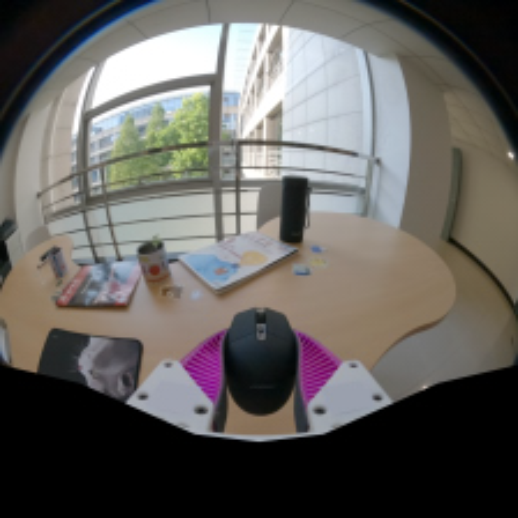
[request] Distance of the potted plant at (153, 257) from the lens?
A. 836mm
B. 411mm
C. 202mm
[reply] B
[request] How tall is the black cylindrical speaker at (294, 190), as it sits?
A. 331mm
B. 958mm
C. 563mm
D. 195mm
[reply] D
